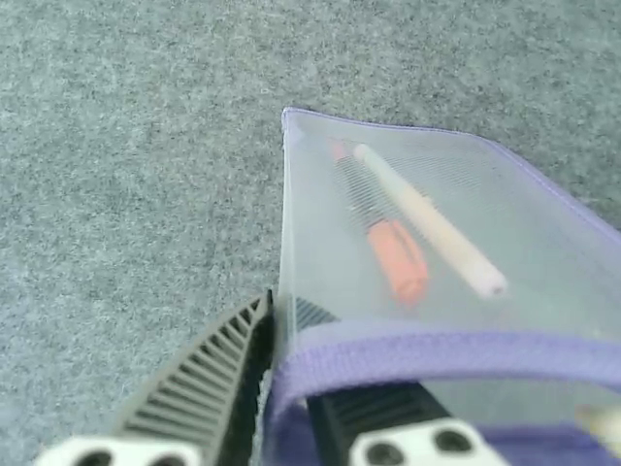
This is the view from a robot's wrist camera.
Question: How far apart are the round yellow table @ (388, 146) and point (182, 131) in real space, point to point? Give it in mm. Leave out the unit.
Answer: No round yellow table in view.

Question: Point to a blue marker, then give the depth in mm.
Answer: Blue marker not found.

Question: What is the depth value of the pouch @ (524, 222)? Give it in mm. Leave out the unit.
Answer: 241

